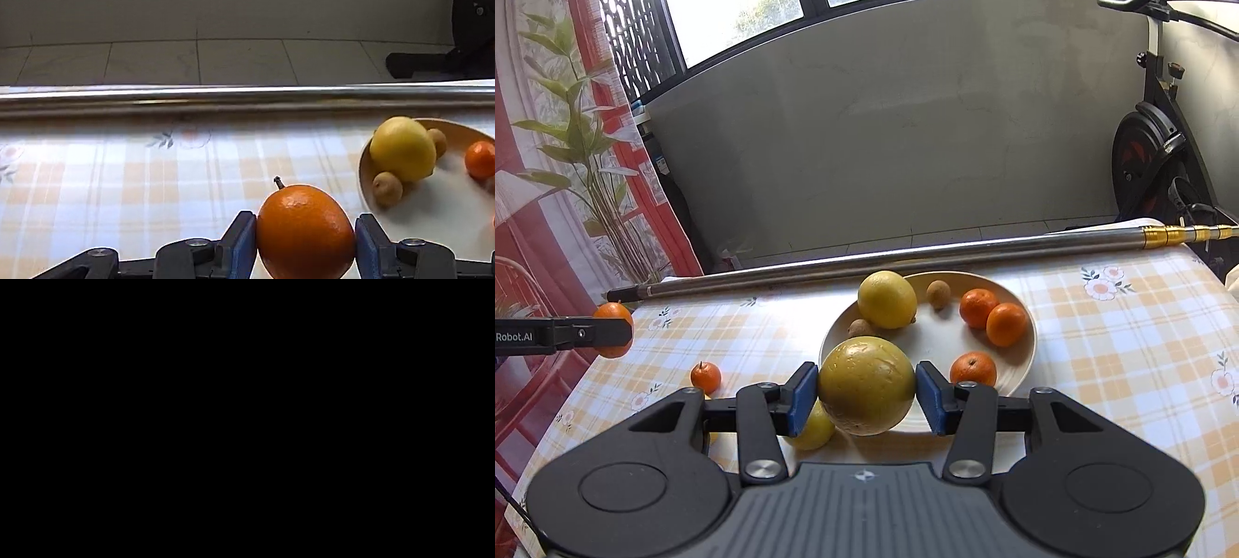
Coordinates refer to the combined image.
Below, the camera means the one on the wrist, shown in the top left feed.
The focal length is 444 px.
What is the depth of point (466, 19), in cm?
140.3
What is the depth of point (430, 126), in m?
0.45
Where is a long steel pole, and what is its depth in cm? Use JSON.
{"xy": [223, 100], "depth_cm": 43.7}
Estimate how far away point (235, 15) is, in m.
1.45
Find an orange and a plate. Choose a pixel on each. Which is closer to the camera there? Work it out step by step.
Orange: at (307, 238), depth ≈ 13.0 cm
Plate: at (449, 216), depth ≈ 37.9 cm
Depths: 13.0 < 37.9
Closer to the camera: orange
